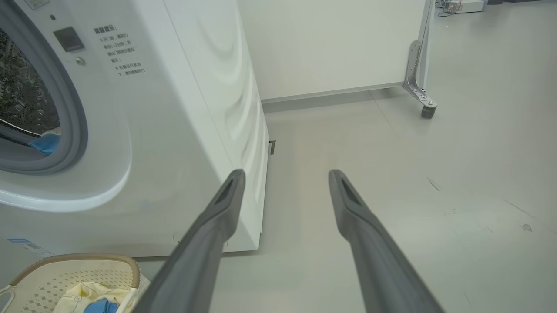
Input: Which of these two is further from the camera: the surface at <78, 57>, the surface at <286, 172>?
Output: the surface at <286, 172>
Input: Relative to the camera, is the surface at <325, 282> farther off than the surface at <384, 52>? Reply YES or NO.
Output: NO
Input: Depth to the surface at <138, 184>, please. Use cm.
Output: 28.8 centimeters
Input: how far away is the surface at <496, 287> from the surface at <138, 184>
Use cm.
Output: 58.1 centimeters
